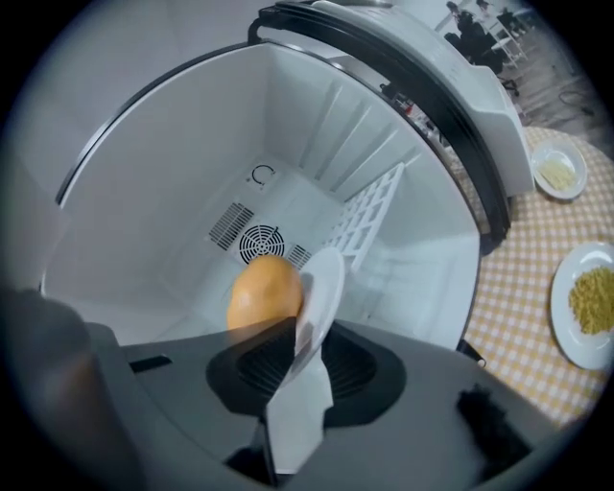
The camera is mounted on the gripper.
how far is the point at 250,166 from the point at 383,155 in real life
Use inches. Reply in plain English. Looks like 9.7 inches.
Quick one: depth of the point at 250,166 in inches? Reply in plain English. Depth: 10.5 inches.
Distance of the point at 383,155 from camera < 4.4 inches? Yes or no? no
